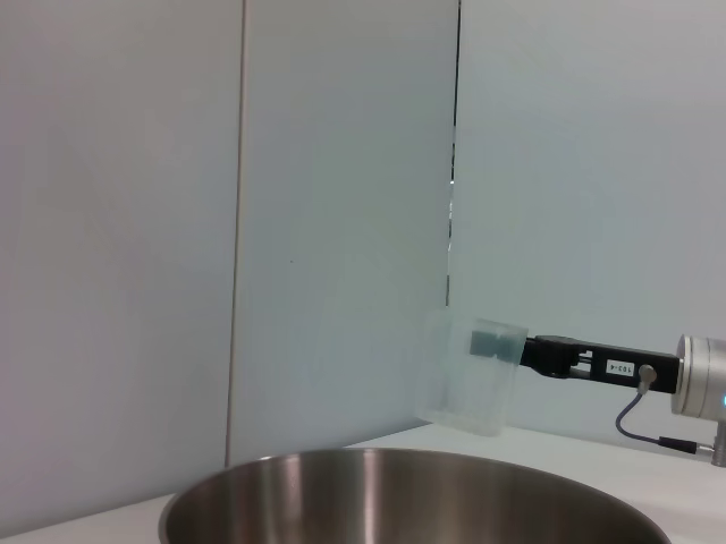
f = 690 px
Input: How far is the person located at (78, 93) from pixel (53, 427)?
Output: Not in this picture.
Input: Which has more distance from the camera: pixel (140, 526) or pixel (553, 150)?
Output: Pixel (553, 150).
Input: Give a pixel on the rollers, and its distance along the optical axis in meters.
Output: No rollers visible.
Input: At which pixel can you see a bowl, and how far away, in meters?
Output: (407, 499), 0.399 m
